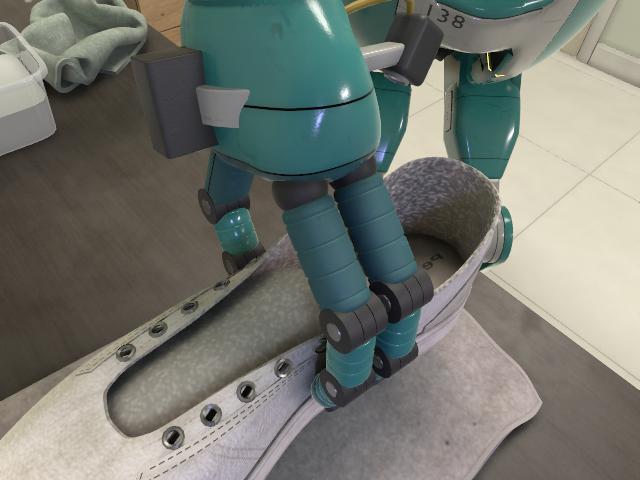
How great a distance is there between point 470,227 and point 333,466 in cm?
15.9

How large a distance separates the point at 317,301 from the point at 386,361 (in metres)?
0.047

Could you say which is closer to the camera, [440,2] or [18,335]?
[18,335]

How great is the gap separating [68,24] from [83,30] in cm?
5.3

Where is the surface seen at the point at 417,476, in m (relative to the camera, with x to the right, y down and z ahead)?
(0.056, 0.136, 0.282)

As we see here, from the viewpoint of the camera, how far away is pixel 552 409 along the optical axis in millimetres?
316

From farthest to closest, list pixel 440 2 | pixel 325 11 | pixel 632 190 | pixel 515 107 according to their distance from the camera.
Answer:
1. pixel 632 190
2. pixel 515 107
3. pixel 440 2
4. pixel 325 11

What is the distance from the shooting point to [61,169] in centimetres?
45.0

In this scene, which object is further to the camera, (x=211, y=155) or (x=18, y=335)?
(x=18, y=335)

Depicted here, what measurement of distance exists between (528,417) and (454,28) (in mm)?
442

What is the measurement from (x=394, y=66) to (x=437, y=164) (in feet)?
0.219

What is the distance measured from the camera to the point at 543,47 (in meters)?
0.619

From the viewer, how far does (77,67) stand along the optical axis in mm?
519

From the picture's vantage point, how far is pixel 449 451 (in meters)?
0.292

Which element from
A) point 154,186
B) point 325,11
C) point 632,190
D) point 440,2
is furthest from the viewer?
point 632,190

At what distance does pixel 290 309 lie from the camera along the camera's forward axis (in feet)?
0.681

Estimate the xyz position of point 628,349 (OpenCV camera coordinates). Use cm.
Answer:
(75.9, 26.9, 120.3)

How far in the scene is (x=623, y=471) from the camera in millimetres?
293

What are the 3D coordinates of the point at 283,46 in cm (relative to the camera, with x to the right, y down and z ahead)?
(-1.1, -5.6, 14.2)

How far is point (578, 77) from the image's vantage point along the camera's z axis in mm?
2047

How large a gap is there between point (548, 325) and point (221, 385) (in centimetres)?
26.5

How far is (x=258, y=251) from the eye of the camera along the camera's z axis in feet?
0.848

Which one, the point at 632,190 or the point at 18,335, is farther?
the point at 632,190
